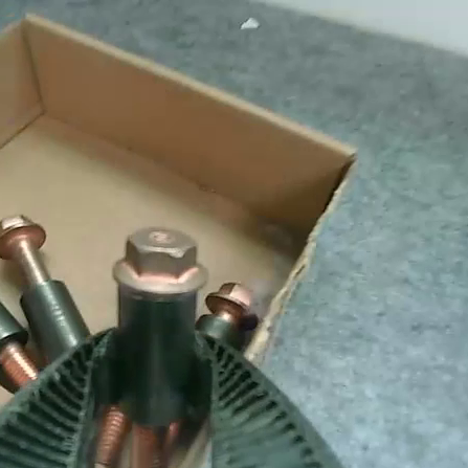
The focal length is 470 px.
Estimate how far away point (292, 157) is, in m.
0.18
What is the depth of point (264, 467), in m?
0.08
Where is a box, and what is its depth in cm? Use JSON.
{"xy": [52, 126], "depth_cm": 23.7}
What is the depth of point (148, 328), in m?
0.10
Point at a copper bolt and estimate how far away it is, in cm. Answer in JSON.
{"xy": [20, 236], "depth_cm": 18.1}
